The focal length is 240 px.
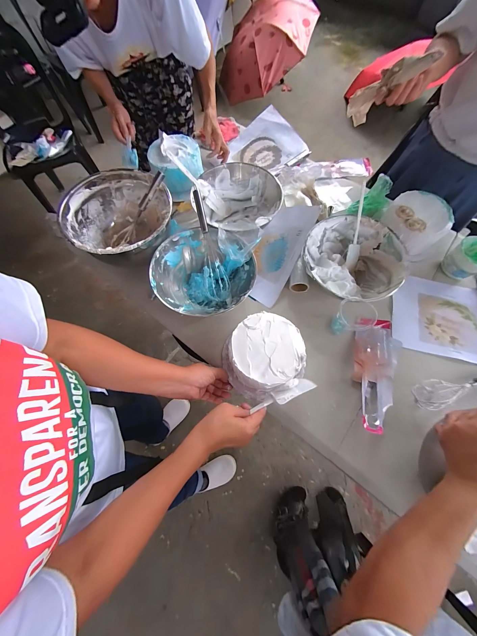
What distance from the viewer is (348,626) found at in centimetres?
25.9

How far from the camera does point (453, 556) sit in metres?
0.271

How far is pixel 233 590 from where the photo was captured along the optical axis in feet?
3.394

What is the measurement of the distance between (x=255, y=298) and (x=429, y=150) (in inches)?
28.10

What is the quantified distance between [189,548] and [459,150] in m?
1.755

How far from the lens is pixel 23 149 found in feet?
4.884

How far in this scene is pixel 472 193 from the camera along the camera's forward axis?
75.9cm

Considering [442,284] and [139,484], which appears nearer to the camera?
[139,484]

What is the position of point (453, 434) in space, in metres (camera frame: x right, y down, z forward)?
(0.316, 0.171, 0.353)

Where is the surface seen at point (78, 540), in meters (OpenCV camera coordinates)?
(-0.213, 0.295, 0.319)

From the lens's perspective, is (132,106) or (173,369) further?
(132,106)

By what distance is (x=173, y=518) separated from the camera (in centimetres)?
108.5

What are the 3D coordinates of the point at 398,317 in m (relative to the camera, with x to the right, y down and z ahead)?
(0.412, -0.002, 0.619)

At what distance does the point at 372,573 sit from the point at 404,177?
3.292 feet

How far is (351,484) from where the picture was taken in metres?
1.137

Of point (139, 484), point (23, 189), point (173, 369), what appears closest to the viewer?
point (139, 484)

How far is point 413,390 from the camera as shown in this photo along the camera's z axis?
552 millimetres

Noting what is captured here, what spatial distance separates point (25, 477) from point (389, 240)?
0.792m

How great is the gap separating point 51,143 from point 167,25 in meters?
1.248

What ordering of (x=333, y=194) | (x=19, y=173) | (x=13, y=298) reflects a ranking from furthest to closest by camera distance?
(x=19, y=173) → (x=333, y=194) → (x=13, y=298)

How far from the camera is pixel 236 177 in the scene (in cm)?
73.9

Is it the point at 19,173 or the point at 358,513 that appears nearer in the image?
the point at 358,513

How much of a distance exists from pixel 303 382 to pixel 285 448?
838mm
